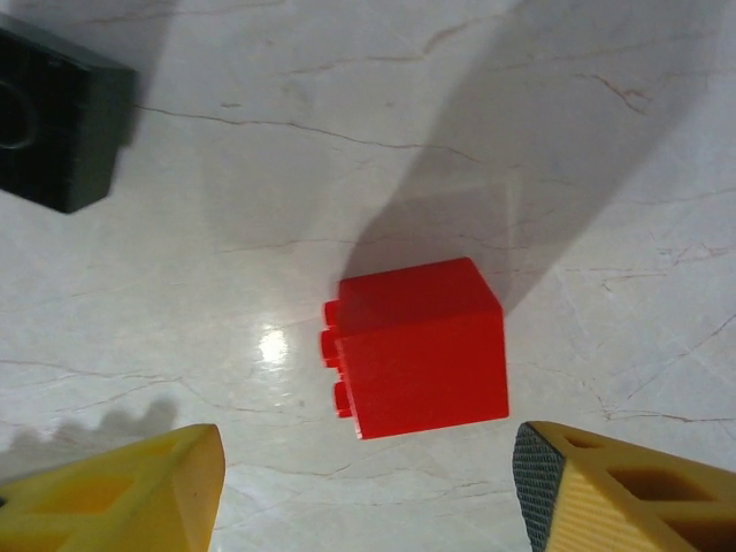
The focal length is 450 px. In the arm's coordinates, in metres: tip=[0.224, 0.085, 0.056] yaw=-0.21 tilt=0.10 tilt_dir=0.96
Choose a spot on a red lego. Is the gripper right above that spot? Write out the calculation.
Red lego: pixel (412, 338)
Going straight down, the gripper lands at: (366, 398)
Offset right in the picture ≈ 0.011 m
Offset up in the picture ≈ 0.017 m
Picture right, in the arm's axes = (cos(yaw), sin(yaw)) = (cos(-0.21), sin(-0.21)) = (0.978, -0.208)
Picture up, in the arm's axes = (-sin(yaw), cos(yaw)) = (0.208, 0.978)
Move = offset right × picture right + offset up × picture up = 0.011 × (0.978, -0.208) + 0.017 × (0.208, 0.978) = (0.014, 0.014) m
Target = tip + move = (0.224, 0.085) + (0.014, 0.014) = (0.238, 0.099) m
Distance to move = √(0.014² + 0.014²) = 0.01980 m
Lined up (within 0.02 m)? 0.01980 < 0.02, so yes
